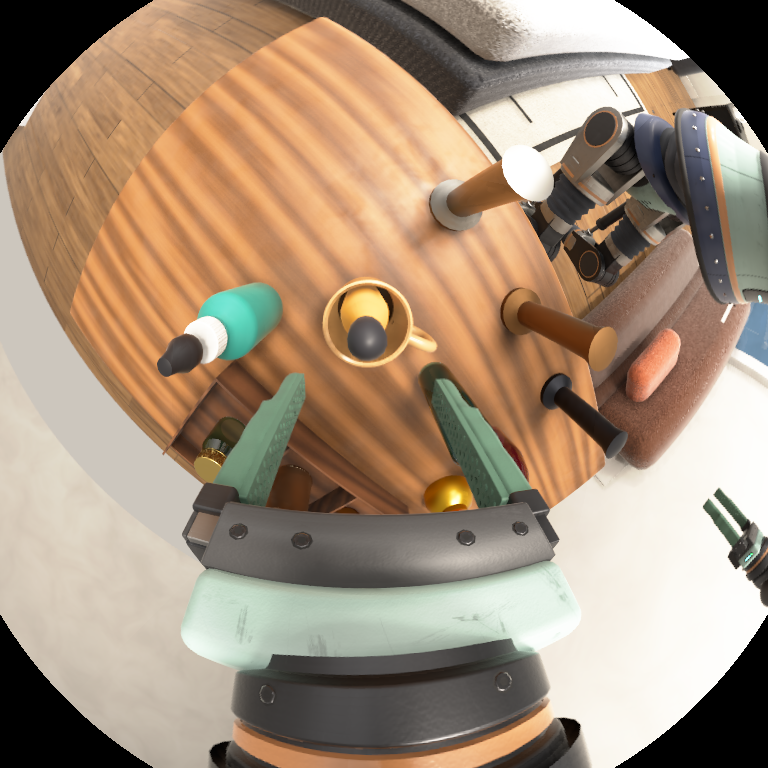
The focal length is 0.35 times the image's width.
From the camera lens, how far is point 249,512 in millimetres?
54

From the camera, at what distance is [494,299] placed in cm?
29.2

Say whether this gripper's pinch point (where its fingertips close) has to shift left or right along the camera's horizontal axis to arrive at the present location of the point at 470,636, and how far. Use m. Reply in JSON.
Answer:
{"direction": "right", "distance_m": 0.024}

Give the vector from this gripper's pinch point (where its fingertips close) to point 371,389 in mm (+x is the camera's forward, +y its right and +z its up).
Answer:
(163, -6, -4)

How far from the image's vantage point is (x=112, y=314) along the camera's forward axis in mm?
241

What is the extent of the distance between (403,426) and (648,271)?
151.9cm

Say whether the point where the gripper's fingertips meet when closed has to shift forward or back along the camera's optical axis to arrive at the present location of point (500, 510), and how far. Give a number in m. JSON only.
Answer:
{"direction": "back", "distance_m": 0.107}

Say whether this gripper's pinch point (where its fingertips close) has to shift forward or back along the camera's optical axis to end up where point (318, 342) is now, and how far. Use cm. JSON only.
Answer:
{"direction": "forward", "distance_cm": 13.0}

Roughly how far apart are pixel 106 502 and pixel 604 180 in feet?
11.847

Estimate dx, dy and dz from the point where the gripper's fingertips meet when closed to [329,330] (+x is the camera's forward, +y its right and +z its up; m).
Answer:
(0.047, -0.036, 0.046)

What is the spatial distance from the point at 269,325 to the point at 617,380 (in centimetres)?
139.0

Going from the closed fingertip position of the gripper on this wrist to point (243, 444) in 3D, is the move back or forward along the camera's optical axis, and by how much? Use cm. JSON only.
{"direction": "back", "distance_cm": 7.6}

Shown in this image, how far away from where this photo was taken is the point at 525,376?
343 mm

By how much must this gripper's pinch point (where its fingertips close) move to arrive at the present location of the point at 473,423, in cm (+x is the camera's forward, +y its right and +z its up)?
(-4.9, 5.0, -1.6)

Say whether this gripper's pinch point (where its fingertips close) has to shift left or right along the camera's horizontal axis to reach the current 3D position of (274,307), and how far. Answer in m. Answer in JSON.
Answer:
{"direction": "left", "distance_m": 0.099}

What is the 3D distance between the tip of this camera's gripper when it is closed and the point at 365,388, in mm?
162

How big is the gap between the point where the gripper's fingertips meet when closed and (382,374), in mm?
156

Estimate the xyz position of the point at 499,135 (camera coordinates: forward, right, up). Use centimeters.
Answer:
(70.3, 47.7, 102.6)

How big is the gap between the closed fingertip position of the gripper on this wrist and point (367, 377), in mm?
156

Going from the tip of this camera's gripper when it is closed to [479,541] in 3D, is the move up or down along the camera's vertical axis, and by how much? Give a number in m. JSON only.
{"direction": "down", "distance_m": 0.034}
